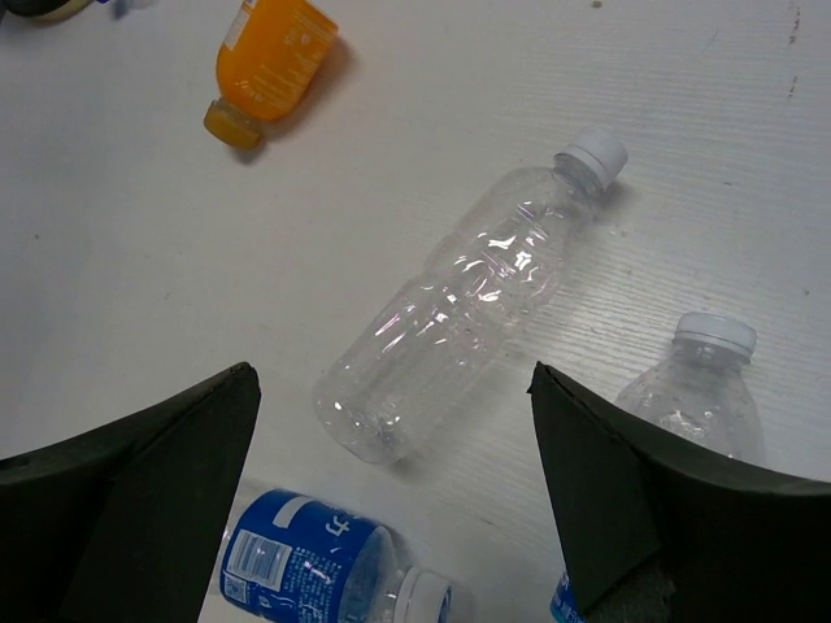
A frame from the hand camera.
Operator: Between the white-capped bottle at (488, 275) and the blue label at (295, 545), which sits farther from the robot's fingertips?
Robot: blue label
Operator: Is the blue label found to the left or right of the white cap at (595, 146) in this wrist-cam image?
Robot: left
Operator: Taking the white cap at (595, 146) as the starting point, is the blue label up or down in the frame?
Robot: down
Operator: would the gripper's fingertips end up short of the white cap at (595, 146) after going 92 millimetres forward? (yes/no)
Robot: Yes.
